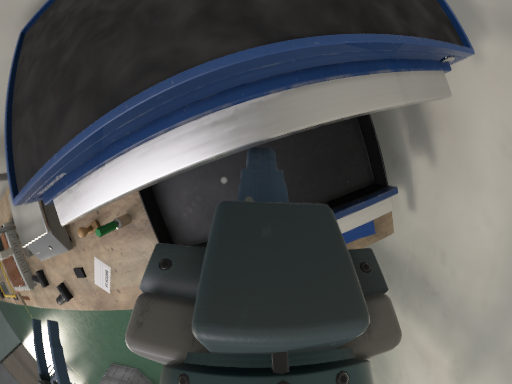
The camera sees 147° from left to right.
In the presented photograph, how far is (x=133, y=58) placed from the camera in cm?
10.5

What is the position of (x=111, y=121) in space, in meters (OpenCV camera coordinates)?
(-0.096, -0.047, 0.103)

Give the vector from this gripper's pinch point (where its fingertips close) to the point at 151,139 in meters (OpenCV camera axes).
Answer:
(-0.090, -0.013, -0.020)

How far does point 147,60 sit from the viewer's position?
10.6 centimetres

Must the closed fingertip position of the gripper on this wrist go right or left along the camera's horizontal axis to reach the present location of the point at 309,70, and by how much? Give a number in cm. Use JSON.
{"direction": "right", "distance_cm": 3.9}

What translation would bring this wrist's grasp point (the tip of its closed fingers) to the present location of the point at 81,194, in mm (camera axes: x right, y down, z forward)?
(-183, 32, -16)

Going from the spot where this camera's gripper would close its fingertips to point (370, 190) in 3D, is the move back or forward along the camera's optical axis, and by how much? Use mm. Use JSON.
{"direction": "forward", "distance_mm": 238}

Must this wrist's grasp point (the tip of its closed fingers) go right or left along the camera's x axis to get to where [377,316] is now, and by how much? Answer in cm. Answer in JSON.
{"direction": "right", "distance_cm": 3.1}

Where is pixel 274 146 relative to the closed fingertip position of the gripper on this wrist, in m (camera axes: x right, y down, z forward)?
(0.036, -0.069, 0.259)

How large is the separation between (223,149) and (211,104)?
3.7cm

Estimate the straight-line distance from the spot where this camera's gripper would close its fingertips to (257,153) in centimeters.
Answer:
1.7

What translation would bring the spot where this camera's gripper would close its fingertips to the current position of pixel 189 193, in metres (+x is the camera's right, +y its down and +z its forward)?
(-0.155, 0.033, 0.270)

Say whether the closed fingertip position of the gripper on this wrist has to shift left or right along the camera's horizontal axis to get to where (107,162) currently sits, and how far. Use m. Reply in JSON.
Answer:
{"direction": "left", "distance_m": 0.139}

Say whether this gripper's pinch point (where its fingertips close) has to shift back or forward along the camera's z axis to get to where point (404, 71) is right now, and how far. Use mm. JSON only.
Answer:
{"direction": "back", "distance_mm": 28}

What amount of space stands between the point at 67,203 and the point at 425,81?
16.42 inches

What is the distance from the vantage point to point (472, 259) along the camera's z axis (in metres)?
0.261

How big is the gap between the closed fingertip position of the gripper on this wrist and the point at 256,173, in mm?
45

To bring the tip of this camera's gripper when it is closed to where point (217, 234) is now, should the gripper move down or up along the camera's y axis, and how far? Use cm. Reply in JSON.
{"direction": "down", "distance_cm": 3.9}

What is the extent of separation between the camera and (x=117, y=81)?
0.108m

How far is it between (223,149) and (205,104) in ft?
0.127
